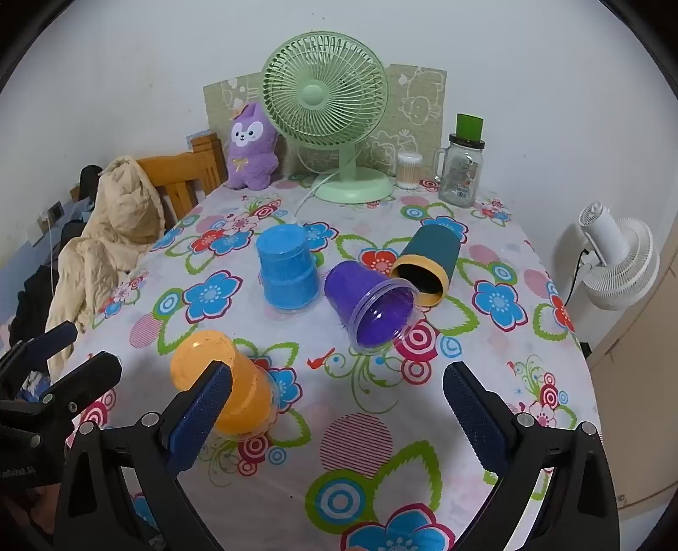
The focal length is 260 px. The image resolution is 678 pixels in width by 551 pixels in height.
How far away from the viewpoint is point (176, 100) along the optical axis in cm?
48.9

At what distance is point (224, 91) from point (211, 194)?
285mm

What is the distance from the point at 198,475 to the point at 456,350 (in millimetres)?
274

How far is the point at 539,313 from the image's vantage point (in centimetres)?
26.6

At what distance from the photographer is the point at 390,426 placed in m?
0.195

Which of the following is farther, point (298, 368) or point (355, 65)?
point (355, 65)

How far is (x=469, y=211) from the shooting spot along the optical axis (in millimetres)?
456

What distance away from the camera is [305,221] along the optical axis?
1.432 ft

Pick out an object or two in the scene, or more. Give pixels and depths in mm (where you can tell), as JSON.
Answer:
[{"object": "purple plush toy", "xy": [249, 146], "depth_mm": 497}, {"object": "green lid", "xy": [469, 128], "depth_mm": 365}, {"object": "flowered tablecloth", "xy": [487, 262], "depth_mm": 341}, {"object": "blue cup", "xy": [286, 267], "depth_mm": 252}, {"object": "green table fan", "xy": [326, 109], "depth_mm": 329}, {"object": "beige jacket", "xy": [115, 229]}]

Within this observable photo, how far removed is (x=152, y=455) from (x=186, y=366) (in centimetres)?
11.8

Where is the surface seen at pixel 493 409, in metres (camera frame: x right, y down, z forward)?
(0.053, 0.040, 0.070)

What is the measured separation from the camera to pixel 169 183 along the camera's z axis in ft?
2.113

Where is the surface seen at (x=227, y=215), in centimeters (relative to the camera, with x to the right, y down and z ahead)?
(-22.0, -15.1, 47.9)

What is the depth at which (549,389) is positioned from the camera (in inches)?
7.59

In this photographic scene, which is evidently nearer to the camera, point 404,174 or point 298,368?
point 298,368

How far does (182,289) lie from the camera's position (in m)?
0.328

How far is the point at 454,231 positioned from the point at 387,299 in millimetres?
228

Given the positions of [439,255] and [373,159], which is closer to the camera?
[439,255]
